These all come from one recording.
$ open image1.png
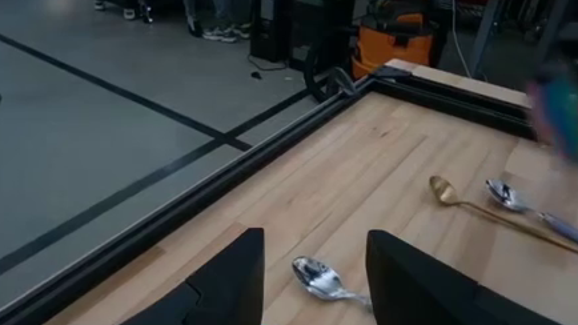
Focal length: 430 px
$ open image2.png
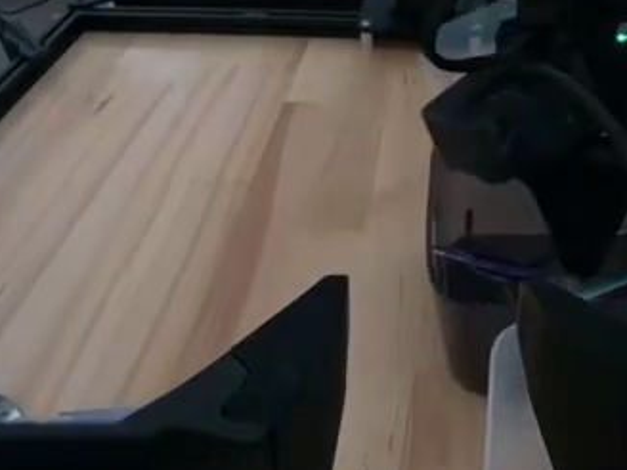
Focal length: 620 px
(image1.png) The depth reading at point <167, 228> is 0.43 m.
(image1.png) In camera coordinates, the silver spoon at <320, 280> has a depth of 0.38 m.
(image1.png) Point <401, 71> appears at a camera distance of 0.81 m.
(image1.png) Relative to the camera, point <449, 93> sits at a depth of 0.75 m.
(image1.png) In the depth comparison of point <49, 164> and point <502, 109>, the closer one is point <502, 109>.
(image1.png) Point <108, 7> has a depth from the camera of 4.18 m.
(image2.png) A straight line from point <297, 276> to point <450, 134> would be 0.17 m long.
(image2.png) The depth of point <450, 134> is 0.28 m.
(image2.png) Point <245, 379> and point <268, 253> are 0.36 m apart.
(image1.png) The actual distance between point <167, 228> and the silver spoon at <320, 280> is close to 0.17 m.
